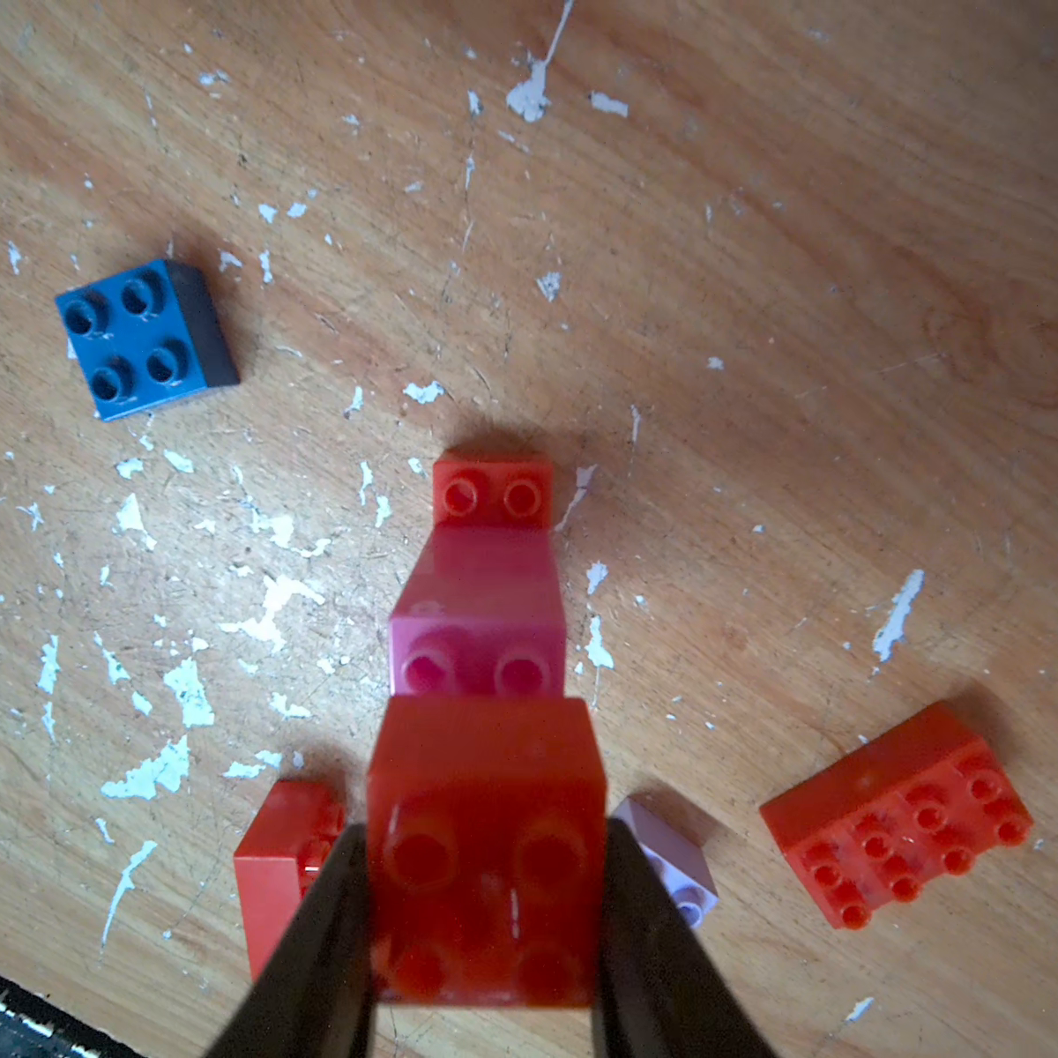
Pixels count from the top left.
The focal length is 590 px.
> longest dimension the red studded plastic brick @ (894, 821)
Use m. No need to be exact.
0.06
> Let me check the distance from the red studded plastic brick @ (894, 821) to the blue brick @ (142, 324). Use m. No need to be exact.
0.25
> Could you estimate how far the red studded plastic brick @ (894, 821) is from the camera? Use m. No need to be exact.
0.17
